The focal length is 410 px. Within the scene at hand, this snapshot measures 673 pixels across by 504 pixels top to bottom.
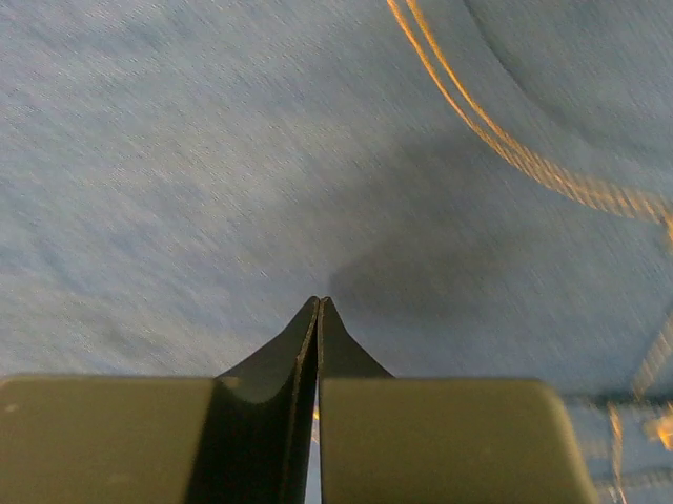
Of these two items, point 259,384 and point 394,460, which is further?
point 259,384

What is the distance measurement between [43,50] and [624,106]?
18.4 centimetres

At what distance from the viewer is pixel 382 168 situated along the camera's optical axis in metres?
0.14

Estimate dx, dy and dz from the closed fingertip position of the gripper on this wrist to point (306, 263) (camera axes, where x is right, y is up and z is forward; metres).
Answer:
(-0.006, 0.015, 0.020)

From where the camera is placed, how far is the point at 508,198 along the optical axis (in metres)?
0.14

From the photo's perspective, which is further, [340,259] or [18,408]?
[340,259]

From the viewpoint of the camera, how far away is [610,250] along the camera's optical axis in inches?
5.90

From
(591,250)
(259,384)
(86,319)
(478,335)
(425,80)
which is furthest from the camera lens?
(86,319)

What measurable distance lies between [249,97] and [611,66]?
109mm

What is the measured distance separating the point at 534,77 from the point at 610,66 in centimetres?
2.0

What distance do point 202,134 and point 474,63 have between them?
92 mm

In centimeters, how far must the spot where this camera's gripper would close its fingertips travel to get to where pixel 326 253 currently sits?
2.5

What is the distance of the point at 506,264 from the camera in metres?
0.16

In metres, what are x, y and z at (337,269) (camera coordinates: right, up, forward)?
(0.000, -0.005, 0.170)

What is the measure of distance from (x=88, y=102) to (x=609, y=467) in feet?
0.90

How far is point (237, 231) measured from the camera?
16.5 cm

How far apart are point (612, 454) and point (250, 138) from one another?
229mm

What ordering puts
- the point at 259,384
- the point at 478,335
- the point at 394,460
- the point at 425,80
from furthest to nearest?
the point at 478,335, the point at 425,80, the point at 259,384, the point at 394,460

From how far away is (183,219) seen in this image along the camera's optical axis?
16.5cm

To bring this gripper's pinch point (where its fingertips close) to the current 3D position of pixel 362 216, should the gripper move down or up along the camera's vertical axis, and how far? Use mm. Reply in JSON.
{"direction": "up", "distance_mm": 32}

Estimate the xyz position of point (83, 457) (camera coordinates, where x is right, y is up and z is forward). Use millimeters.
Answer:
(-18, -15, 30)

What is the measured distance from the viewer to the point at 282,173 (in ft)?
0.49

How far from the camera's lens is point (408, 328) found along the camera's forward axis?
184 millimetres

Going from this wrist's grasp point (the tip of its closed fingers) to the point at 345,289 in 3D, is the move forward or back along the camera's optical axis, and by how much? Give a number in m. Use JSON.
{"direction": "forward", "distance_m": 0.026}

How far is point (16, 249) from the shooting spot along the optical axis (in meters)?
0.19

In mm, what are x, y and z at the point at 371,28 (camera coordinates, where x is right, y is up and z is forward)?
(10, 67, 119)

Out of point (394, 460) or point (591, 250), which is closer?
point (394, 460)
